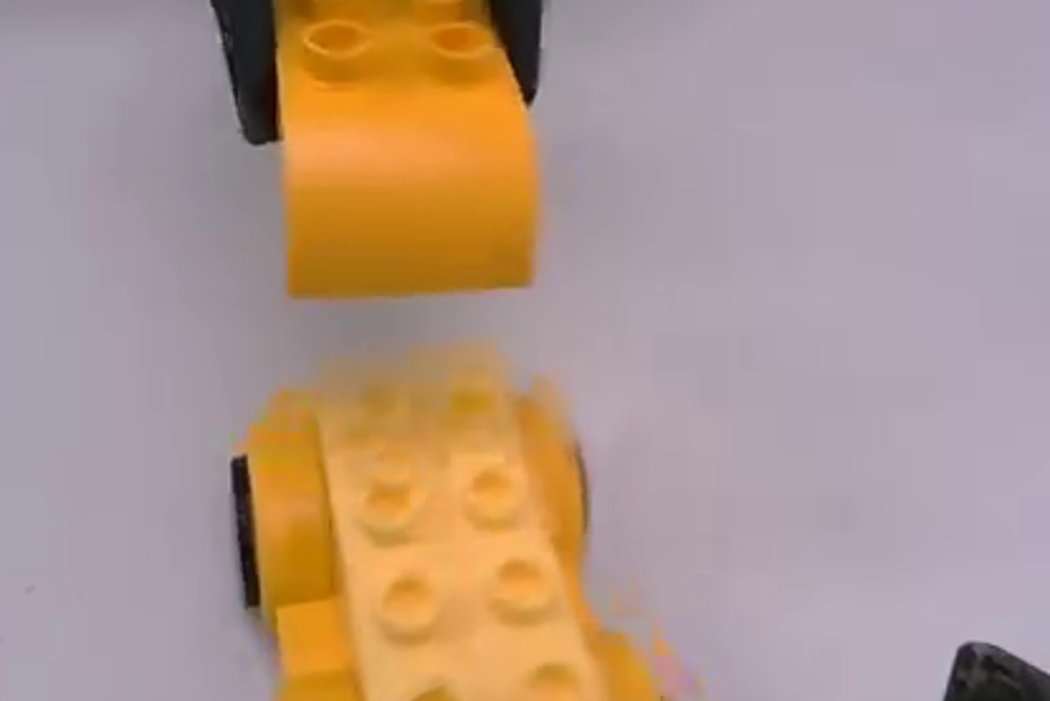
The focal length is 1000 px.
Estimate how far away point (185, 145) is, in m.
0.26
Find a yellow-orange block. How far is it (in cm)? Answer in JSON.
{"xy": [413, 191], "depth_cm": 12.1}
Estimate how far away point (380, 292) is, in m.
0.13
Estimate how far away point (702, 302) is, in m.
0.24
